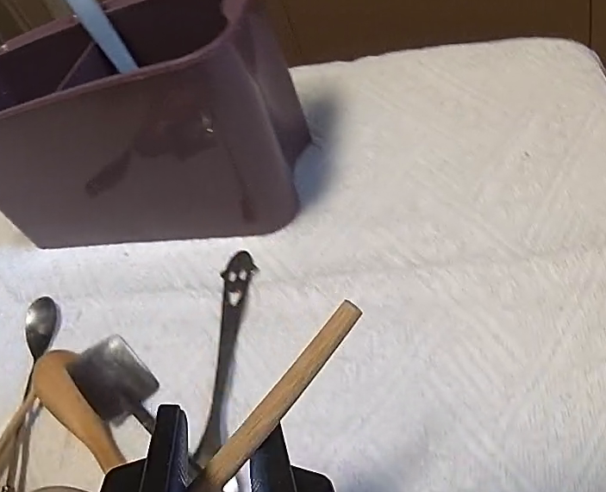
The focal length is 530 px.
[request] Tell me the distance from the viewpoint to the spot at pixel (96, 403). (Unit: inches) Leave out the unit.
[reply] 8.8
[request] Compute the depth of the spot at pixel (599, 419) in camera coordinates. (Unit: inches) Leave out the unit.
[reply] 6.6
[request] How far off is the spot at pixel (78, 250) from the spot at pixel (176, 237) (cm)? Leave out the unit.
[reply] 7.0
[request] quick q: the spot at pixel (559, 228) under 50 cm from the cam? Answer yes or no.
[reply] yes
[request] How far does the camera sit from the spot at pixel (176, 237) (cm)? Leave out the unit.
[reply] 27.9
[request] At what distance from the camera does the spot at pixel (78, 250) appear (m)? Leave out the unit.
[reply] 0.300
